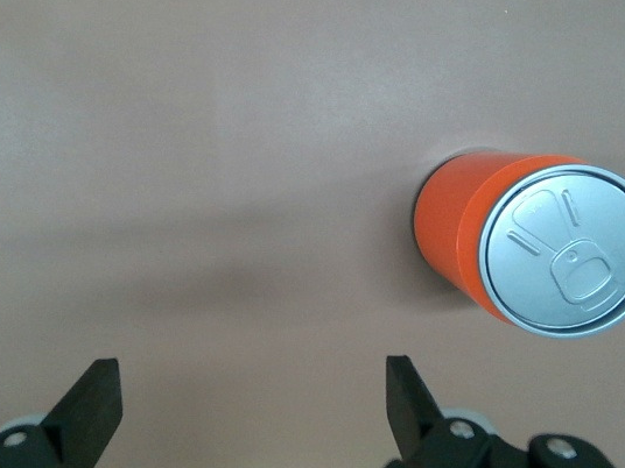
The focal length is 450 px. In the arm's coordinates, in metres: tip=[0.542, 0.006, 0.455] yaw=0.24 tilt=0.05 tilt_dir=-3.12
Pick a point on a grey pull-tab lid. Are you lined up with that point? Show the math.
Grey pull-tab lid: pixel (567, 238)
Where the gripper would land: (289, 208)
Offset right in the image ≈ 0.263 m
Offset up in the image ≈ -0.005 m
Image right, in the arm's axes = (cos(yaw), sin(yaw)) = (cos(0.24), sin(0.24)) = (0.971, 0.238)
Image up, in the arm's axes = (-sin(yaw), cos(yaw)) = (-0.238, 0.971)
Move = offset right × image right + offset up × image up = 0.263 × (0.971, 0.238) + (-0.005) × (-0.238, 0.971) = (0.257, 0.058) m
Goal = tip + move = (0.542, 0.006) + (0.257, 0.058) = (0.799, 0.064) m
Distance to move = √(0.257² + 0.058²) = 0.263 m
Lined up (within 0.02 m)? 0.263 ≥ 0.02, so no
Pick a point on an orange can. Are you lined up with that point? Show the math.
Orange can: pixel (543, 238)
Where the gripper would land: (289, 208)
Offset right in the image ≈ 0.241 m
Offset up in the image ≈ -0.004 m
Image right, in the arm's axes = (cos(yaw), sin(yaw)) = (cos(0.24), sin(0.24)) = (0.971, 0.238)
Image up, in the arm's axes = (-sin(yaw), cos(yaw)) = (-0.238, 0.971)
Move = offset right × image right + offset up × image up = 0.241 × (0.971, 0.238) + (-0.004) × (-0.238, 0.971) = (0.235, 0.053) m
Goal = tip + move = (0.542, 0.006) + (0.235, 0.053) = (0.777, 0.059) m
Distance to move = √(0.235² + 0.053²) = 0.241 m
Lined up (within 0.02 m)? 0.241 ≥ 0.02, so no
